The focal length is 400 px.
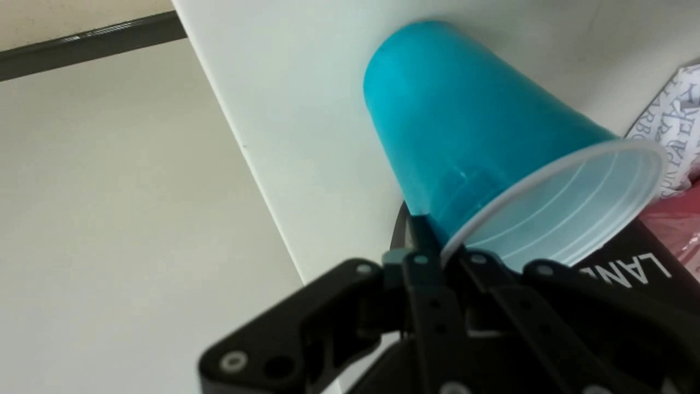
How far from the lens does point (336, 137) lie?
246 millimetres

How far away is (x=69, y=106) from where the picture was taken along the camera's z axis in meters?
0.81

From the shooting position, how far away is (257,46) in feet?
0.62

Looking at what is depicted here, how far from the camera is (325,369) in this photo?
10.6 centimetres

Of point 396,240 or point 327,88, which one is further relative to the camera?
point 396,240

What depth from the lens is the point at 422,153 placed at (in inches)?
6.19

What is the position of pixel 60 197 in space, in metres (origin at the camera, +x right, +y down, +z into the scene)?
(-0.498, -0.001, 0.686)

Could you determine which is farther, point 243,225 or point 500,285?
point 243,225

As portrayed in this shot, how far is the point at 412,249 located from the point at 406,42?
4.17 inches

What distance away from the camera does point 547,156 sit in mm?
123

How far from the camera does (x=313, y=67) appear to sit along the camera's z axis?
0.20 m

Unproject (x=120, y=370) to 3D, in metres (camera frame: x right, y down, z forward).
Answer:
(-0.301, 0.223, 0.519)

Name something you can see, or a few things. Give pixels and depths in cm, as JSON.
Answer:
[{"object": "cup", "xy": [464, 121], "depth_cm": 14.7}, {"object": "bin", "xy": [649, 244], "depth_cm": 26.4}]

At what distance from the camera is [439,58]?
17.3 cm

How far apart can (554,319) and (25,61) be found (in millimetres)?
1131

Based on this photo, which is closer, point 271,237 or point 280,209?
point 280,209

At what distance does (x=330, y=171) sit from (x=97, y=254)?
52.8 centimetres

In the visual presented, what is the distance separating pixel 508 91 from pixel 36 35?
3.610 feet
